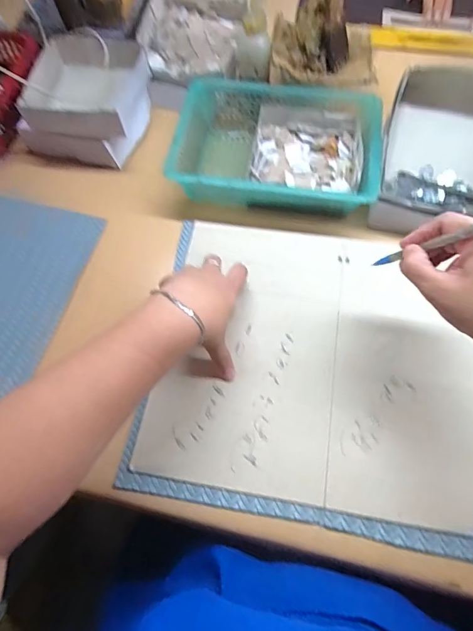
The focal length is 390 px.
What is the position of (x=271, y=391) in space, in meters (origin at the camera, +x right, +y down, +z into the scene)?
(0.036, 0.078, 0.405)

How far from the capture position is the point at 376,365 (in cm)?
40.8

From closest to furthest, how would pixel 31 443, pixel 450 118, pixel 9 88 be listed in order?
1. pixel 31 443
2. pixel 450 118
3. pixel 9 88

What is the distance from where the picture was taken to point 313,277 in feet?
1.506

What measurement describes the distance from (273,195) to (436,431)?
1.033ft

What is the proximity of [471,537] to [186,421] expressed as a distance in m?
0.276

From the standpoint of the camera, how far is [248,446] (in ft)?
1.250

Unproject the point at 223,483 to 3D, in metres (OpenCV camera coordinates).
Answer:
(-0.013, 0.158, 0.368)

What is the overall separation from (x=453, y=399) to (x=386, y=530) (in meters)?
0.143

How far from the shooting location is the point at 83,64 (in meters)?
0.562

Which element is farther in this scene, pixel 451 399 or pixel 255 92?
pixel 255 92

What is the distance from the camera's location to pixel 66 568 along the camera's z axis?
722 mm

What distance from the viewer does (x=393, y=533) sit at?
0.347 metres

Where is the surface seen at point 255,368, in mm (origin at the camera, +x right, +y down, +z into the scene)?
(20, 56, 416)

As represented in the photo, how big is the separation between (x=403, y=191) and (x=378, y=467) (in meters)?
0.315

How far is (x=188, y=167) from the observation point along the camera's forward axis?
52.0 cm

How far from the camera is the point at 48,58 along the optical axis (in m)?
0.525

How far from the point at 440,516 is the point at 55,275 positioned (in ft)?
1.569

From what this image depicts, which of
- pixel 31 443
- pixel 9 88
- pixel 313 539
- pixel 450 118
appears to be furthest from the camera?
pixel 9 88

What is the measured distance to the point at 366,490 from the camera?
36.3 cm

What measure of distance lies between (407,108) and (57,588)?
0.929 m

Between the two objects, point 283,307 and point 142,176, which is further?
point 142,176

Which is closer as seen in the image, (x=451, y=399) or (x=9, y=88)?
(x=451, y=399)
